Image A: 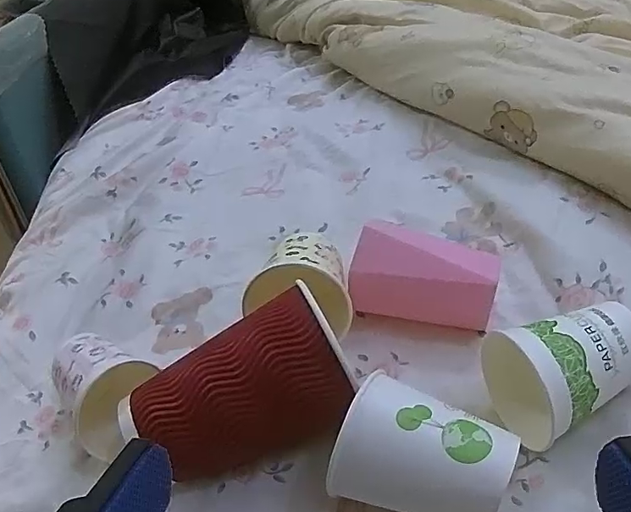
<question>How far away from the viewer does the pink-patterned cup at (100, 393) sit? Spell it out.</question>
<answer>Eleven inches.</answer>
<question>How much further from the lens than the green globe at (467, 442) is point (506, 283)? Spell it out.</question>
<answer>Six inches.</answer>
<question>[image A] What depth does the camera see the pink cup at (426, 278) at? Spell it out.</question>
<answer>Thirteen inches.</answer>
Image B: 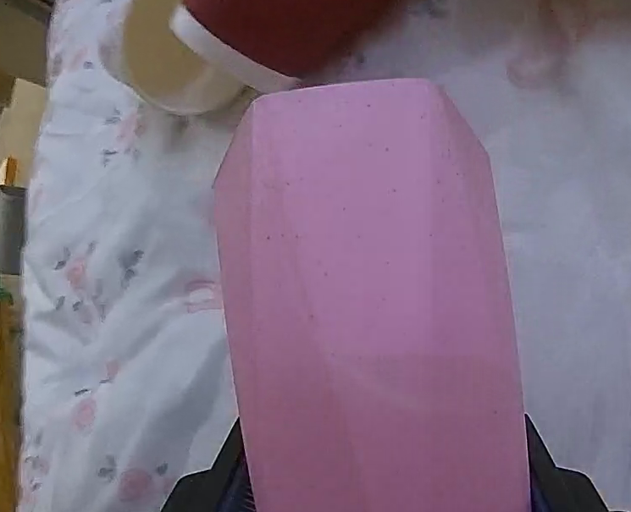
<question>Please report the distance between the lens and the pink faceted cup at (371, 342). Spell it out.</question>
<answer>Three inches.</answer>
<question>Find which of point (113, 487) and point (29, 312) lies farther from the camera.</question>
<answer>Point (29, 312).</answer>
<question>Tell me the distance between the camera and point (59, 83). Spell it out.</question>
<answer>Thirteen inches.</answer>
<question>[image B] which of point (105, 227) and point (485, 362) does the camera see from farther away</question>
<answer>Point (105, 227).</answer>
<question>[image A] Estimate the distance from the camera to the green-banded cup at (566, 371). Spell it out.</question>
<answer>Nine inches.</answer>
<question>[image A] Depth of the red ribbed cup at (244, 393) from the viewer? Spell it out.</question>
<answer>Ten inches.</answer>
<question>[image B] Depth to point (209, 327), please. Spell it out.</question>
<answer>Eight inches.</answer>
